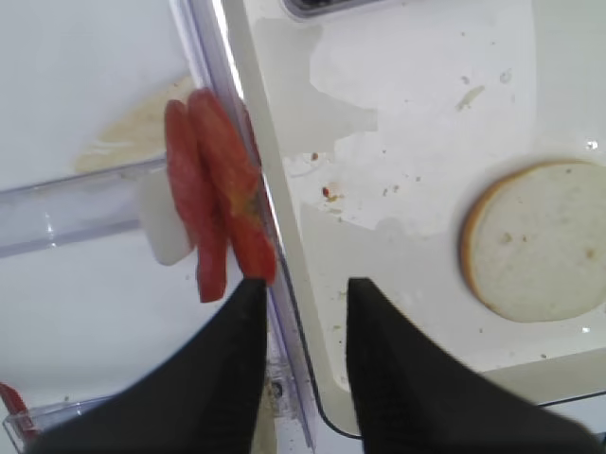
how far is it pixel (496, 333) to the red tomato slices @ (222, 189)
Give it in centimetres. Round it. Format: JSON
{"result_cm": 19}

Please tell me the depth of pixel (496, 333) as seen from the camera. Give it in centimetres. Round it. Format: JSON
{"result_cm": 28}

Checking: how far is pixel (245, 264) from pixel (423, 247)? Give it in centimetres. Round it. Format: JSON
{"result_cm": 11}

